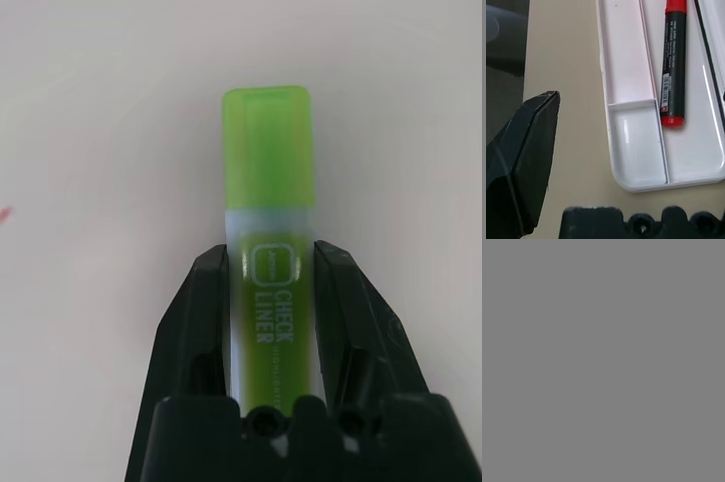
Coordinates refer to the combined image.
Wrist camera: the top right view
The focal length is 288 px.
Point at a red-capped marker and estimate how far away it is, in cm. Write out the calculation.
Location: (674, 56)
Edges: (663, 55), (685, 55)
Span in the image = 685 - 663 = 22 px
True span ≈ 1.7 cm
Distance = focal length × true span / span in the image = 288 × 1.7 / 22 = 22.3 cm
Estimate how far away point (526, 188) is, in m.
0.082
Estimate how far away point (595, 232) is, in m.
0.058
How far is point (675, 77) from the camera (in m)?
0.217
